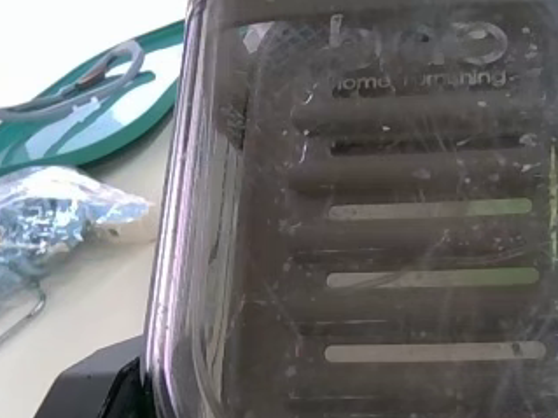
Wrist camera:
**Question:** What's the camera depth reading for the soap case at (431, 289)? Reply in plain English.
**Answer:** Close to 75 millimeters.

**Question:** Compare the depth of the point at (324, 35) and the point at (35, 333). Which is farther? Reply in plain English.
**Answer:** The point at (35, 333) is the farther one.

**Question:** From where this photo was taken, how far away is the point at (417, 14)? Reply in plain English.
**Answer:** Around 87 millimeters.

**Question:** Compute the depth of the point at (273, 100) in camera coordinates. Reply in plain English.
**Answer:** Its depth is about 89 millimeters.

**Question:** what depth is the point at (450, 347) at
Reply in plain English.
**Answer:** The camera is 71 millimeters from the point at (450, 347).

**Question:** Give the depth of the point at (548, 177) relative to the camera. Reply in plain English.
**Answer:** It's about 76 millimeters away.

